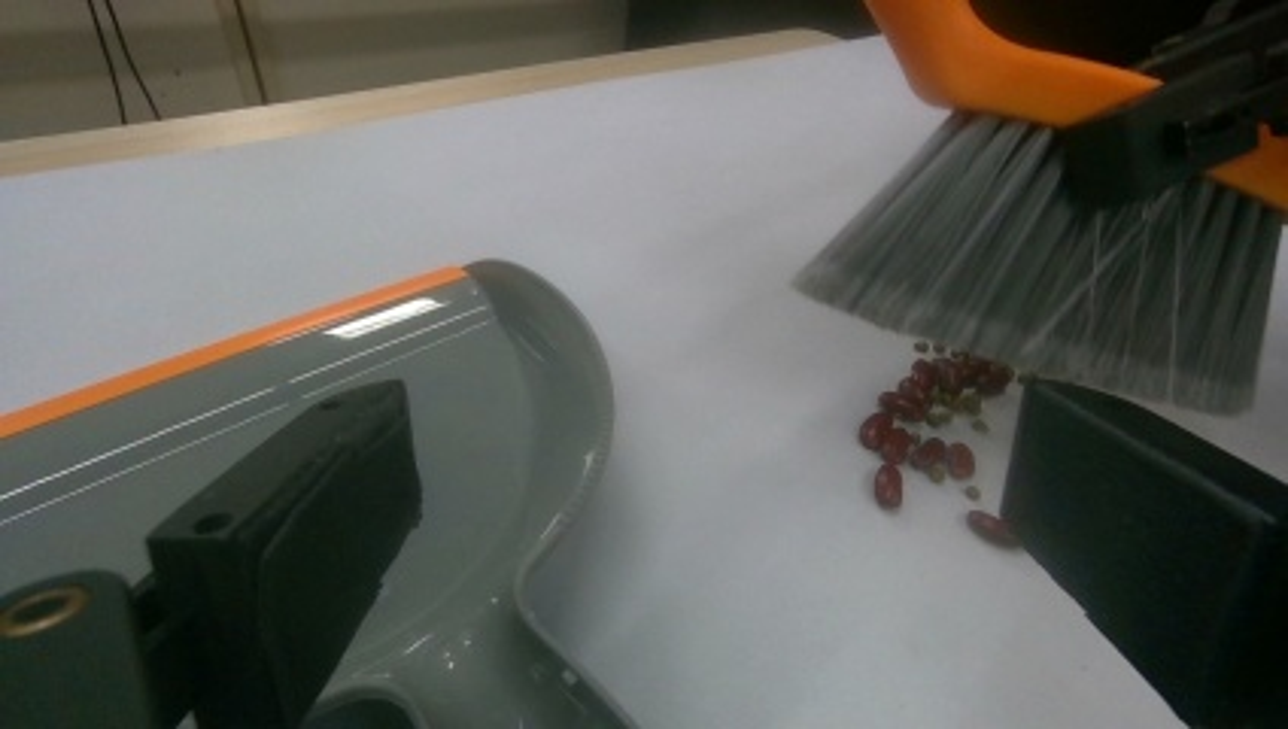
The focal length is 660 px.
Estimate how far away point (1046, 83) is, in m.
0.156
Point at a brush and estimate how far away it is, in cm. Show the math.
Position in the image: (1085, 268)
Opposite edges: (1019, 367), (1077, 59)
Size in the image = sqrt((1077 - 1019)^2 + (367 - 59)^2) = 313 px
Actual size: about 7.5 cm
Distance from the camera = focal length * actual size / size in the image = 660 * 7.5 / 313 = 15.8 cm
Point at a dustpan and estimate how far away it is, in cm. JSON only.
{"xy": [472, 332], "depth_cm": 23.4}
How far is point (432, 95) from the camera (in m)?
0.450
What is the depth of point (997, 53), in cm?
15.5
